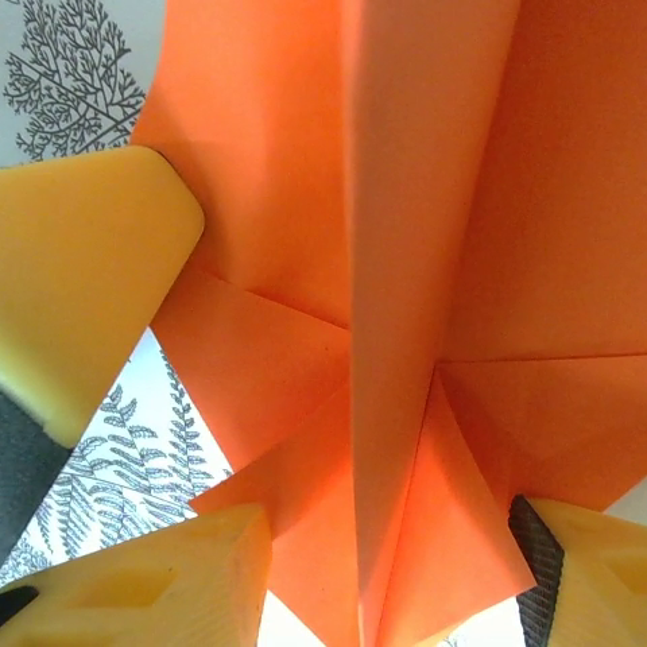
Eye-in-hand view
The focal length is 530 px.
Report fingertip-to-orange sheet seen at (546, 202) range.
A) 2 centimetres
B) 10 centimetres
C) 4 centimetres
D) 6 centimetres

D

